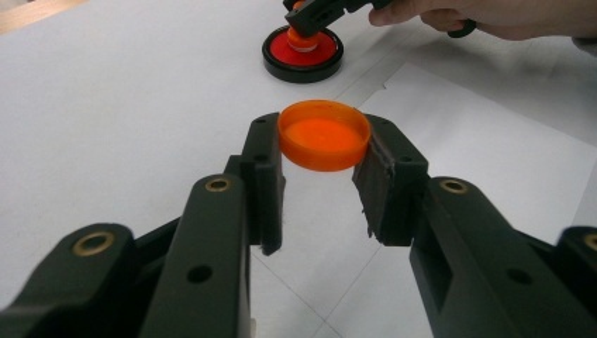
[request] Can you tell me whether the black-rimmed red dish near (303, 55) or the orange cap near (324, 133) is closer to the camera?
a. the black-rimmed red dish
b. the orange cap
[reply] b.
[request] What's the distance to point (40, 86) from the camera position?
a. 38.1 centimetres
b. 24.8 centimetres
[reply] b.
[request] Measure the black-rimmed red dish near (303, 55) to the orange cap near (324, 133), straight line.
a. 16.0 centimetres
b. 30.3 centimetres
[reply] a.
